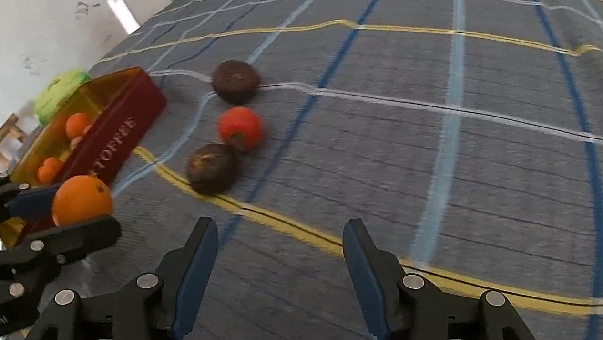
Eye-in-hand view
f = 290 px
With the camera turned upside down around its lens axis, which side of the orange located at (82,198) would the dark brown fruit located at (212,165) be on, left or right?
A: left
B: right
A
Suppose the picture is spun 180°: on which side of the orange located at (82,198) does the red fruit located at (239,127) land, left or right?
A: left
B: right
A
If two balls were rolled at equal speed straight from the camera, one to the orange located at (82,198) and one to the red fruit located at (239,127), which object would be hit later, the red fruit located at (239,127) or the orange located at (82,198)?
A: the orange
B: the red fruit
B
